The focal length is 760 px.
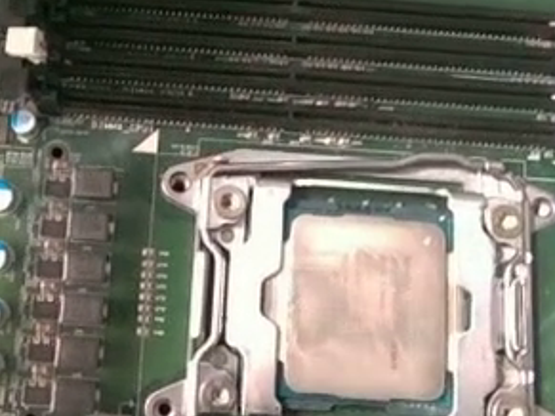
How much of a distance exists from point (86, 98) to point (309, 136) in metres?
0.059

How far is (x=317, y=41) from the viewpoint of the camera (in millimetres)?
200

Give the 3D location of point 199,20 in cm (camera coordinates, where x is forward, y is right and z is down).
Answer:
(19.9, -2.1, -5.0)

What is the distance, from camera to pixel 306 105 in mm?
198

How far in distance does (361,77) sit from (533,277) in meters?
0.067

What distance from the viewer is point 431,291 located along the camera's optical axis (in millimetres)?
190

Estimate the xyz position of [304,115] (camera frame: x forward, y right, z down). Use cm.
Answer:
(19.8, 0.7, -2.4)

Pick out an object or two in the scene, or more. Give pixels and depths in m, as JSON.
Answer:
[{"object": "cpu cover", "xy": [510, 306], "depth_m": 0.195}]

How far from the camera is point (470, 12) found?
0.207m

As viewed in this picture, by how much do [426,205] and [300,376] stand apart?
5.5cm

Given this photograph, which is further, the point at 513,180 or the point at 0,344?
the point at 513,180

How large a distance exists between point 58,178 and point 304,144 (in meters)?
0.064

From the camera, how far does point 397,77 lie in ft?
0.665

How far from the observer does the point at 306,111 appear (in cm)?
19.8

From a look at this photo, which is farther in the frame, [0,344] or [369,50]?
[369,50]

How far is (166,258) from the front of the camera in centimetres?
19.0

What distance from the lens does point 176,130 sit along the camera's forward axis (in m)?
0.195
